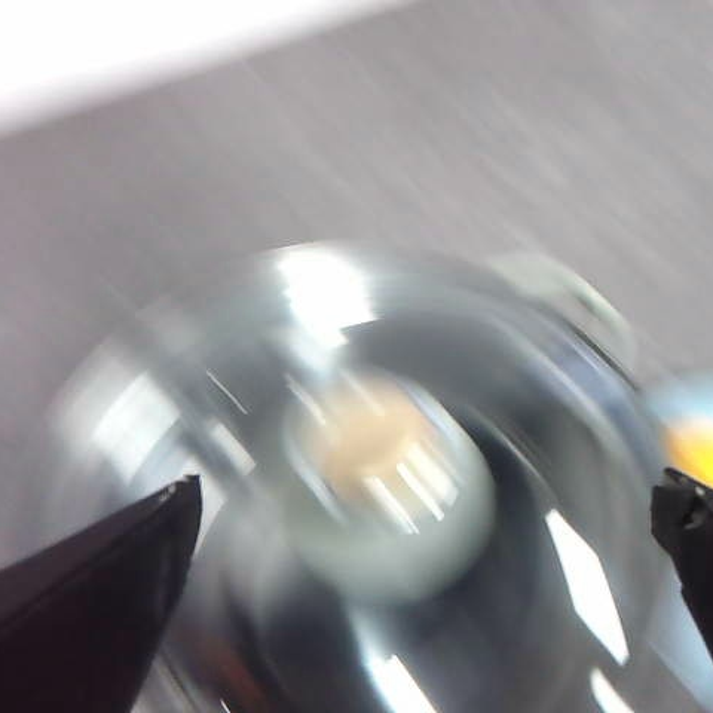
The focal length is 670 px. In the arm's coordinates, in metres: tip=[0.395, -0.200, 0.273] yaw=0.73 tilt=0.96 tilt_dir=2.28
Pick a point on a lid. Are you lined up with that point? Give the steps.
Lid: pixel (378, 476)
Going straight down, the gripper lands at: (419, 692)
Error right in the picture ≈ -0.017 m
Error up in the picture ≈ 0.046 m
Picture right, in the arm's axes = (cos(yaw), sin(yaw)) = (cos(0.73), sin(0.73)) = (0.745, 0.667)
Picture up, in the arm's axes = (-sin(yaw), cos(yaw)) = (-0.667, 0.745)
Move = error right * picture right + error up * picture up = -0.017 * (0.745, 0.667) + 0.046 * (-0.667, 0.745) = (-0.043, 0.023) m
Goal = tip + move = (0.395, -0.200) + (-0.043, 0.023) = (0.352, -0.177) m
Distance to move = sqrt((-0.043)^2 + 0.023^2) = 0.049 m
Lined up (within 0.02 m)? 0.049 >= 0.02, so no
